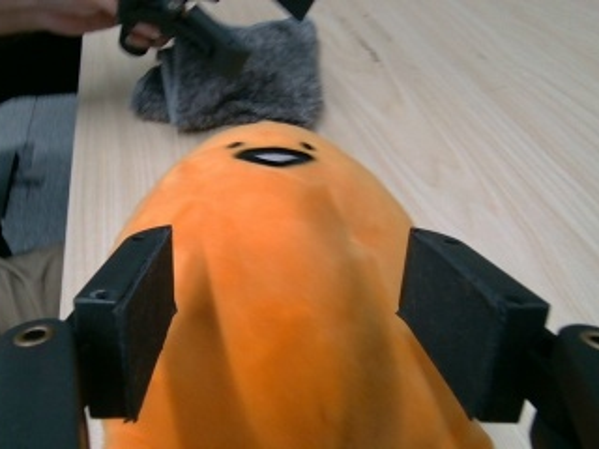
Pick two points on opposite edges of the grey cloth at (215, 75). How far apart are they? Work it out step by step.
True size: about 14.2 cm
Endpoints: (144, 78), (318, 72)
Apparent size = sqrt((318 - 144)^2 + (78 - 72)^2) = 174 px
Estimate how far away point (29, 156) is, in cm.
138.4
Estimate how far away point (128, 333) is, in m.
0.069
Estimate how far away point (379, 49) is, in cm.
36.1
